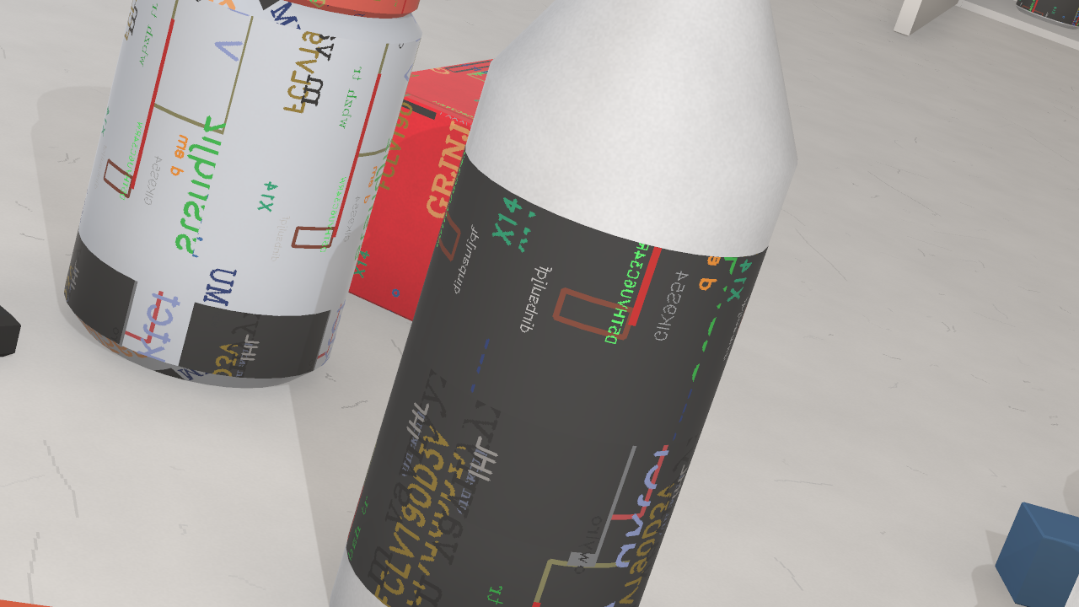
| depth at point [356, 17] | 48 cm |
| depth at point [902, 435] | 64 cm |
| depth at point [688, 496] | 54 cm |
